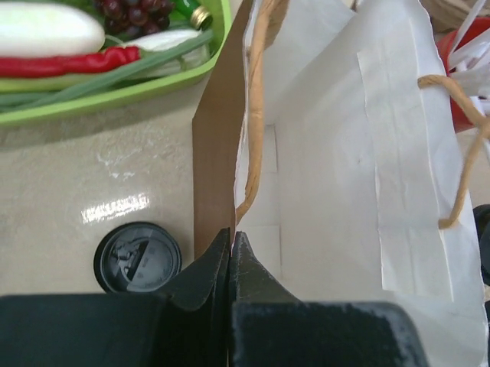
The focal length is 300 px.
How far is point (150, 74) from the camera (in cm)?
31.9
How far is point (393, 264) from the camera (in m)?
0.212
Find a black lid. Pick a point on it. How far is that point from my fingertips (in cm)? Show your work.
Where the fingertips would meet: pixel (233, 235), depth ≈ 14.8 cm
Black lid: pixel (138, 256), depth ≈ 34.3 cm
Ahead = object depth − fingertip depth = 34.3 − 14.8 = 19.5 cm
Right of the fingertips ≈ -12.0 cm
Down from the fingertips ≈ 5.7 cm
Total distance = √(ahead² + right² + down²) = √(19.5² + (-12.0)² + 5.7²) = 23.6 cm
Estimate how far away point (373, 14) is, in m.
0.218
